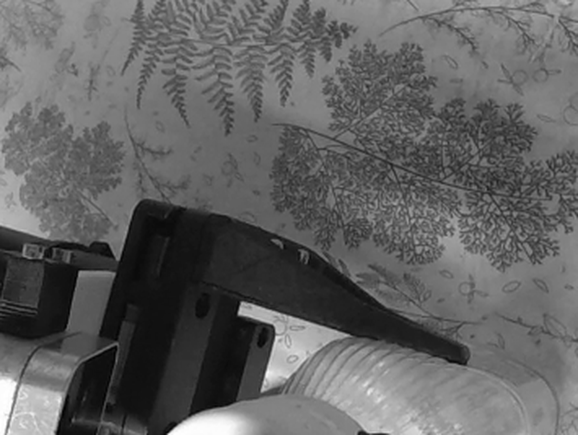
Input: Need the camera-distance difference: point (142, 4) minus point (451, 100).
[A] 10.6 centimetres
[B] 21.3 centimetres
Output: [A]
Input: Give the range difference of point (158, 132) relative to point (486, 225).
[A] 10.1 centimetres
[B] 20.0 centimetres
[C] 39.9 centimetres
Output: [A]
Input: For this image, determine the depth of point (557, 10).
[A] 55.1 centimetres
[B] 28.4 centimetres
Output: [B]
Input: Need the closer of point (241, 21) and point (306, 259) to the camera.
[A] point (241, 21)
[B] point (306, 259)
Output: [B]
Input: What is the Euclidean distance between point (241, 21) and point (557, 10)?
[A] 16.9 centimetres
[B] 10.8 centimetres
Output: [A]
